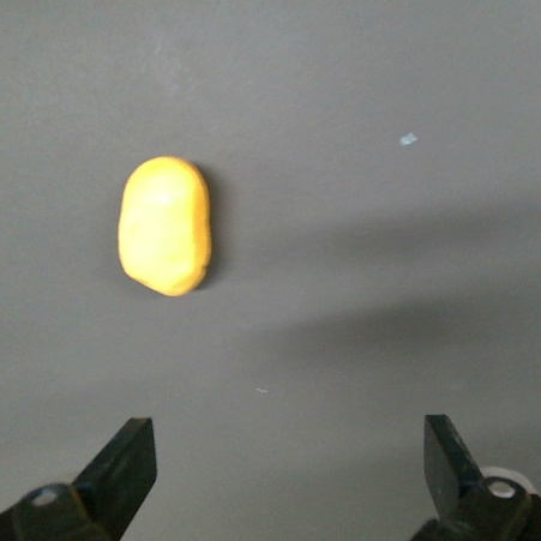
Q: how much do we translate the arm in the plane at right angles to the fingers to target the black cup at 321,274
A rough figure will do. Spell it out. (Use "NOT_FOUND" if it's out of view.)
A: NOT_FOUND
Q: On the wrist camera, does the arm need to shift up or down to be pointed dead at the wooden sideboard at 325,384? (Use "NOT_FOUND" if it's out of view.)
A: NOT_FOUND
